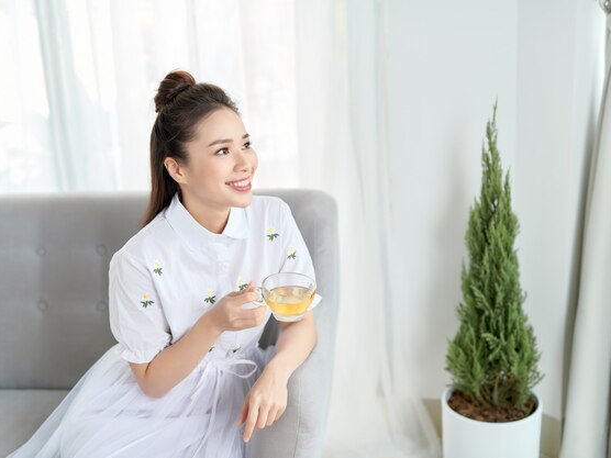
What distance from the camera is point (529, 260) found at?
233cm

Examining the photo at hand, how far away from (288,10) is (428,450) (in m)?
1.63

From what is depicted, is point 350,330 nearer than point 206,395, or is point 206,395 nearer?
point 206,395

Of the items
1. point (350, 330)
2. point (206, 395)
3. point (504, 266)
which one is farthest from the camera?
point (350, 330)

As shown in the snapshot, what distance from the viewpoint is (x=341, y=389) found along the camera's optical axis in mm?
2537

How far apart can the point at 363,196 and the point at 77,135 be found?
107cm

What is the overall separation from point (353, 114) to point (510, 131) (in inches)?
21.1

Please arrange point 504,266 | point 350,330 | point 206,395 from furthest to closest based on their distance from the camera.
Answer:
point 350,330 → point 504,266 → point 206,395

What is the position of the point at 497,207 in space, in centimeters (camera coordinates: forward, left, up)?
(213, -60, 7)

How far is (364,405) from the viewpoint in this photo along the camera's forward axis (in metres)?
2.52

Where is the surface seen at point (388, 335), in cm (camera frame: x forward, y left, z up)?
(252, -31, -39)

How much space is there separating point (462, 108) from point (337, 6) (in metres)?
0.54

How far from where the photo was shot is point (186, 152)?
1615 mm

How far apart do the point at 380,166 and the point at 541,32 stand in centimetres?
66

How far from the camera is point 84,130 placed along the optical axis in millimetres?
2494

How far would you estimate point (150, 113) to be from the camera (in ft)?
8.02

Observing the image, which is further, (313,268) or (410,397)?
(410,397)

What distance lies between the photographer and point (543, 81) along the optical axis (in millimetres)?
2182

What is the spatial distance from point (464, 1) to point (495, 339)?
1.10 meters

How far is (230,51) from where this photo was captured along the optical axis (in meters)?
2.35

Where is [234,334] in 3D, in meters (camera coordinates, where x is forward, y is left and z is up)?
(1.73, 0.18, -0.27)

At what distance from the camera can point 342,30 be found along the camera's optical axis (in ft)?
7.54

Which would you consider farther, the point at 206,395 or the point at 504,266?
the point at 504,266
